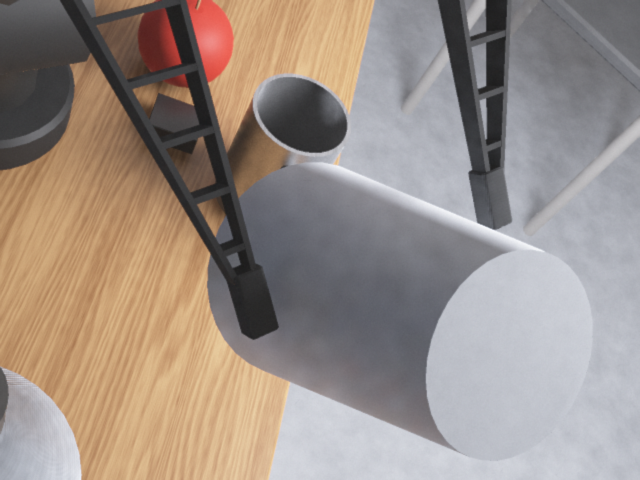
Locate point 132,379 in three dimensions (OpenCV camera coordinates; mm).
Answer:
(-126, 94, 570)

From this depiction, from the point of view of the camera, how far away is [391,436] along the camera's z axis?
1.462 m

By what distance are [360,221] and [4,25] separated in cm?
35.8

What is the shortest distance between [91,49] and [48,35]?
35.4 centimetres

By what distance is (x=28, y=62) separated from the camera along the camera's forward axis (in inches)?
21.81

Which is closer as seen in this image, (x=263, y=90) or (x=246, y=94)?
(x=263, y=90)

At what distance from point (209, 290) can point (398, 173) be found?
59.48 inches

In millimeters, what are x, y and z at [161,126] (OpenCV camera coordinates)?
(-124, -89, 665)

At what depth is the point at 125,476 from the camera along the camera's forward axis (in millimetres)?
536

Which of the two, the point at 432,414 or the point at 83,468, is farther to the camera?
the point at 83,468

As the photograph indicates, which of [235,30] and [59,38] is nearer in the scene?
[59,38]

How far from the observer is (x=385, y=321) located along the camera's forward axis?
225 millimetres

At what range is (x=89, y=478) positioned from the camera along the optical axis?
1.729 ft

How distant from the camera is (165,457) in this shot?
1.807ft

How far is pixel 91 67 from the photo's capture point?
2.278 feet

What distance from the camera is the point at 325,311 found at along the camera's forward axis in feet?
0.805

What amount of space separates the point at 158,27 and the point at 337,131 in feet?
0.543
